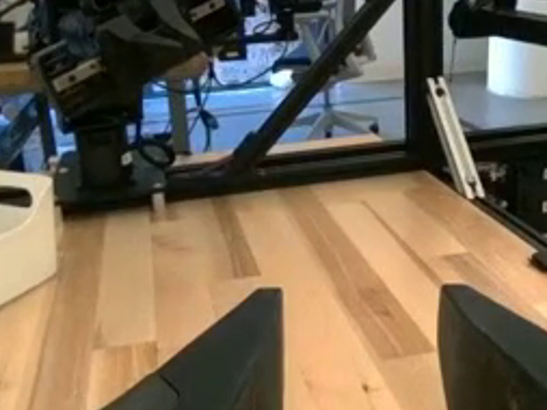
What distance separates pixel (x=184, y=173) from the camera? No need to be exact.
32 inches
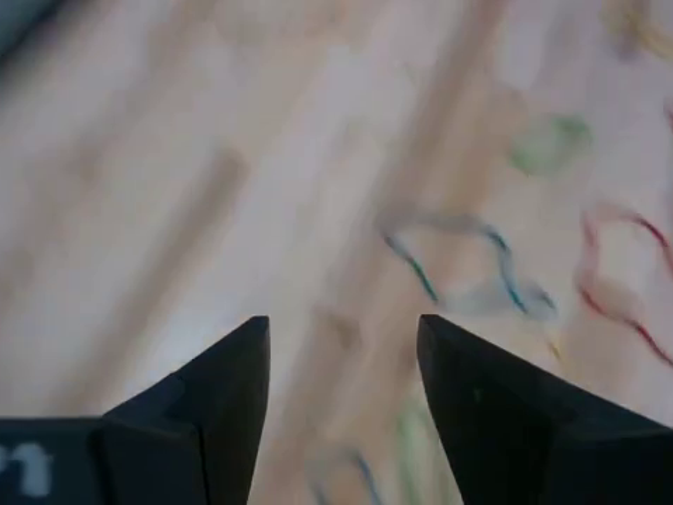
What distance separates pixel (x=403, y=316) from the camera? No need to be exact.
13 inches
